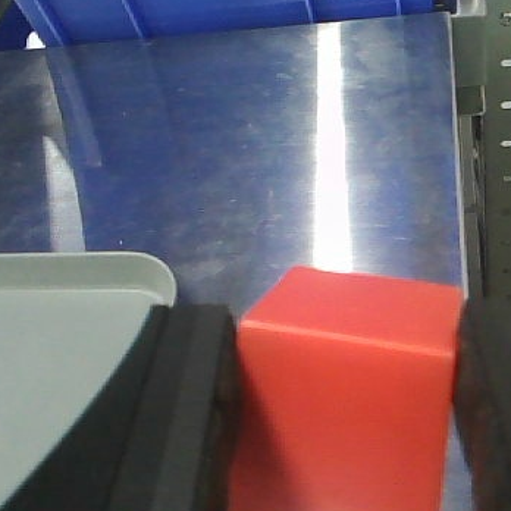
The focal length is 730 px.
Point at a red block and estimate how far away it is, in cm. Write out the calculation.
Pixel: (347, 354)
Edges: (246, 394), (447, 415)
Apparent size = sqrt((447 - 246)^2 + (415 - 394)^2) = 202 px
Physical size ≈ 3.0 cm
Distance from the camera = focal length * physical size / apparent size = 730 * 3.0 / 202 = 10.8 cm
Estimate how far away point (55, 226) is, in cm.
39.9
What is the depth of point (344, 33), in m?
0.508
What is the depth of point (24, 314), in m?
0.345
